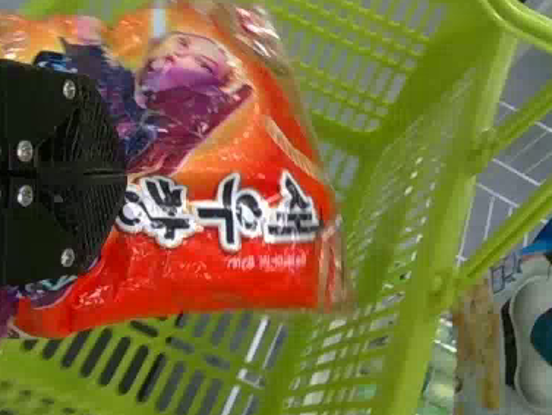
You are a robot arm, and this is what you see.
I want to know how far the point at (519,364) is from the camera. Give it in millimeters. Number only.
447
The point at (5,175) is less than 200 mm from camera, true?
yes
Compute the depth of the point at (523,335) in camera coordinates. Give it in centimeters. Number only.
45.3
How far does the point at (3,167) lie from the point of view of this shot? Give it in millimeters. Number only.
125
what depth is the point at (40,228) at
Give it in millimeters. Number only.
140
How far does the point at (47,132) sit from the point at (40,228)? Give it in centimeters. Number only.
2.3
